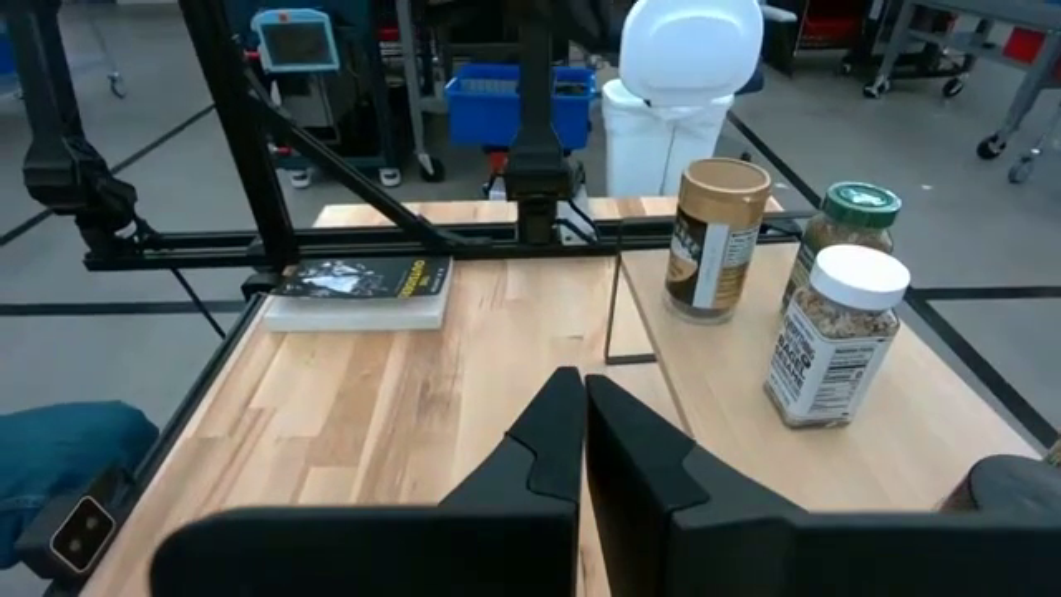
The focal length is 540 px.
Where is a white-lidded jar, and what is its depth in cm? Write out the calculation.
Pixel: (841, 322)
Opposite edges: (789, 425), (876, 251)
Size in the image = √((876 - 789)² + (425 - 251)²) = 195 px
True size ≈ 11.2 cm
Depth = focal length × true size / size in the image = 540 × 11.2 / 195 = 31.0 cm
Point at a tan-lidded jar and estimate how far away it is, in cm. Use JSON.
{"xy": [723, 193], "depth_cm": 35.2}
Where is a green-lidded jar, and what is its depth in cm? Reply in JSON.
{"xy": [859, 206], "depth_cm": 33.7}
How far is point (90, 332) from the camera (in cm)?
179.7
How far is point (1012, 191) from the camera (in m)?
2.567
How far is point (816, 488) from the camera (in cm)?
29.6
